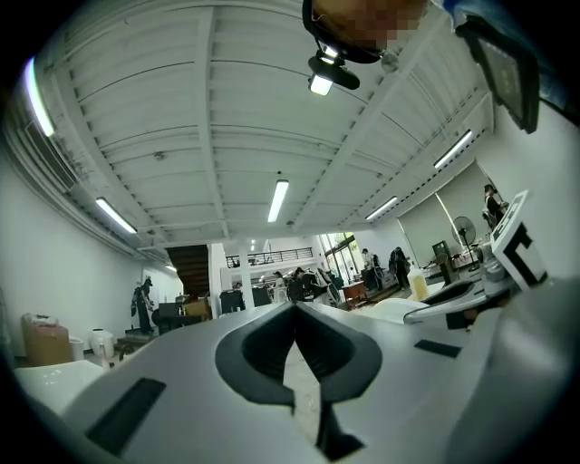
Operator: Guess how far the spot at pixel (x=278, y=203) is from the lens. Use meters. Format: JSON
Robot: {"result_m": 2.423}
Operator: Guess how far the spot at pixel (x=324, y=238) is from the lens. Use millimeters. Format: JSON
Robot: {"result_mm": 6339}
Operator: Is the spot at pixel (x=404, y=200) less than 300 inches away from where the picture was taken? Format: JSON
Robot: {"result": true}
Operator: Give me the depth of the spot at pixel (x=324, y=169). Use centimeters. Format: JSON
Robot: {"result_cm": 229.1}
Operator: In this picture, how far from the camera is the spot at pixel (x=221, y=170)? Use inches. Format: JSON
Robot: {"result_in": 72.5}
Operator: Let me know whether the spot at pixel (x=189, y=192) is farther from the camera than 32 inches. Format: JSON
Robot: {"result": true}
